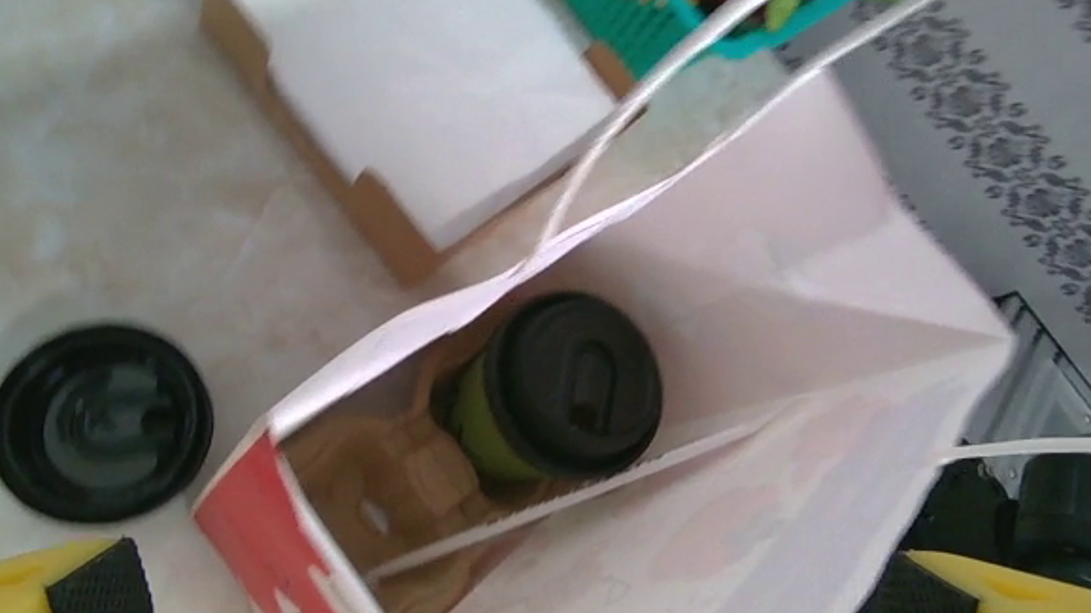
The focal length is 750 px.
Query: In this photo, which way must the paper bag at x=822, y=289 travel vertically to reach the bagged takeout coffee: up or down?
Result: Down
Query: Could you check if the bagged takeout coffee is to the left or right of the paper bag at x=822, y=289 in this image?
Result: Left
Query: With the gripper camera view in mind, would the bagged takeout coffee be wider than 25 centimeters?
Result: No
